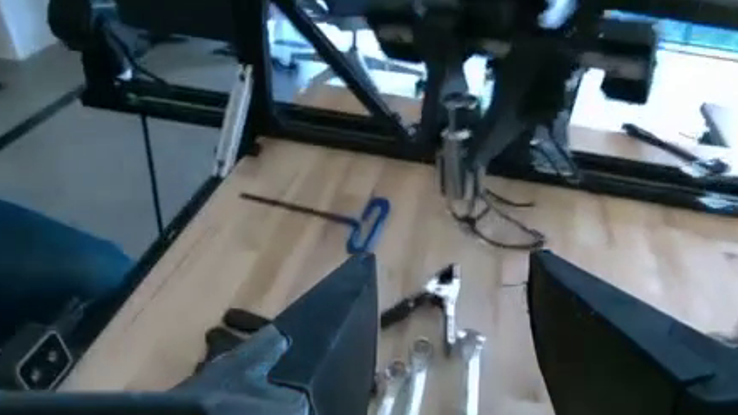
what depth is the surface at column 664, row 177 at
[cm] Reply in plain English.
73.1 cm.
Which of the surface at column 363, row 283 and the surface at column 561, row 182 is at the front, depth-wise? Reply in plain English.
The nearer one is the surface at column 363, row 283.
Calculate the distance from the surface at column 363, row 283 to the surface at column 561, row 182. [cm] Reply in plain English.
I'd say 69.0 cm.
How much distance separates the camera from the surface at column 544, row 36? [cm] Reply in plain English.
Roughly 28.4 cm.
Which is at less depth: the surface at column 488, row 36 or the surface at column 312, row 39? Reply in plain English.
The surface at column 488, row 36 is closer.
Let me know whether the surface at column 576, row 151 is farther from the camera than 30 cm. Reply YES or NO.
YES
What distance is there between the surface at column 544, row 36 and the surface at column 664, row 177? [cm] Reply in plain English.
About 54.9 cm.
